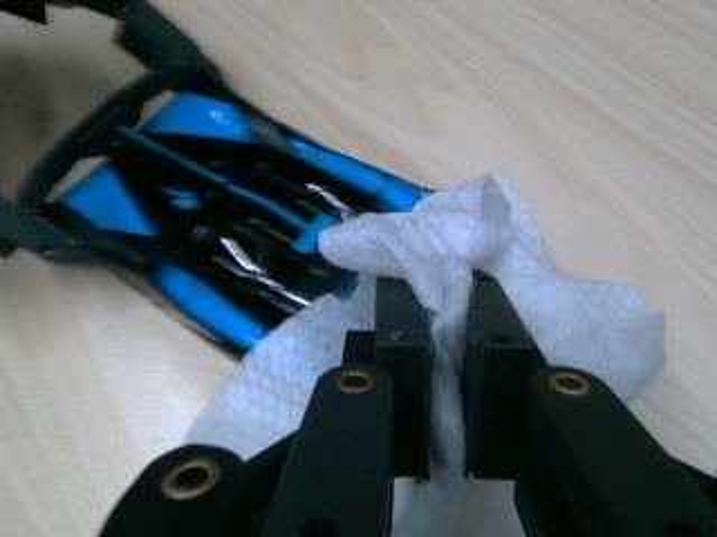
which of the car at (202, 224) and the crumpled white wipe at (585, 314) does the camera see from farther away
the car
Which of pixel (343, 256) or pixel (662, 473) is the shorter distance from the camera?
Pixel (662, 473).
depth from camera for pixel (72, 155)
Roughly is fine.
That's 15 centimeters.
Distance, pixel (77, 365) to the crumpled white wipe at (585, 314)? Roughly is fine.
About 14 centimeters, straight-line.
